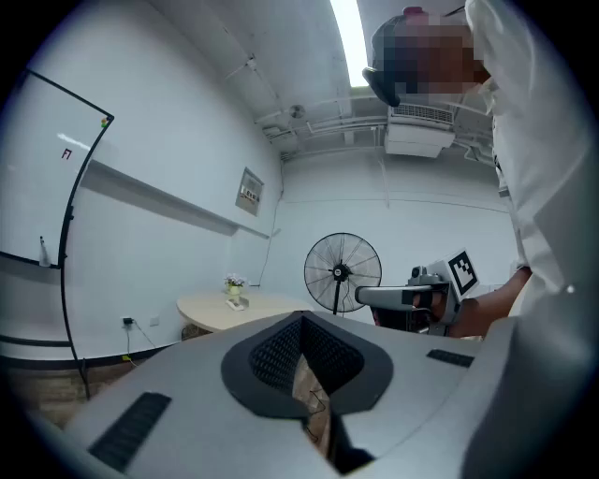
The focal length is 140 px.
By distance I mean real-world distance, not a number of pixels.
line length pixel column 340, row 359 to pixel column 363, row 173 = 8.3 feet
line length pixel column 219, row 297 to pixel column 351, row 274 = 3.9 feet
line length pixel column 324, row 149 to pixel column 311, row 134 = 1.4 feet
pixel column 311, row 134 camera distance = 6.5 feet
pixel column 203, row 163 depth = 3.7 feet
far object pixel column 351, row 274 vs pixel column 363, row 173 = Pixel column 363, row 173
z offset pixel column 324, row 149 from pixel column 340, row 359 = 7.4 feet
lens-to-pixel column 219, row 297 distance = 3.2 feet
